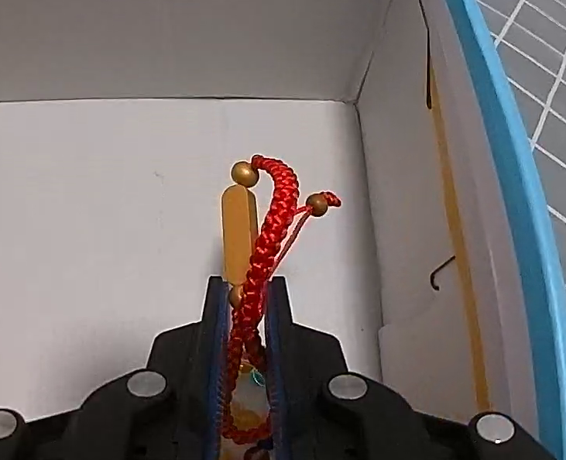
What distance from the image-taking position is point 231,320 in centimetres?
11.2

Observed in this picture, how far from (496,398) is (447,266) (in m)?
0.043

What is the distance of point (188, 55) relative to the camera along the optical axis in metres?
0.198

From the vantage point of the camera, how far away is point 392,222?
0.602 feet

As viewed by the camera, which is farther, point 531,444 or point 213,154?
point 213,154

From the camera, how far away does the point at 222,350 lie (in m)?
0.090

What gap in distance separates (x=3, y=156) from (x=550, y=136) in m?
0.304

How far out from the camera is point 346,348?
0.191 metres

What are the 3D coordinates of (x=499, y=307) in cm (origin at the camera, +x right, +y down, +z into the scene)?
(4.9, 1.8, 10.0)

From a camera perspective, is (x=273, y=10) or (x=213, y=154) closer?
(x=273, y=10)

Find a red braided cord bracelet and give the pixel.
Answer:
[276,214]

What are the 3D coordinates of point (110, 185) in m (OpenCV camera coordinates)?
(-0.078, -0.019, 0.207)

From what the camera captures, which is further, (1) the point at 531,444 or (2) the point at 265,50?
(2) the point at 265,50

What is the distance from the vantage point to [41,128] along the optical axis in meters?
0.213

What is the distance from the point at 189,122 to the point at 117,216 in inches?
2.27

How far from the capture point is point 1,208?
0.645 feet

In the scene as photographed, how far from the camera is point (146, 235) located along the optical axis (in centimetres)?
20.0

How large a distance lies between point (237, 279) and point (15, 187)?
14.5cm
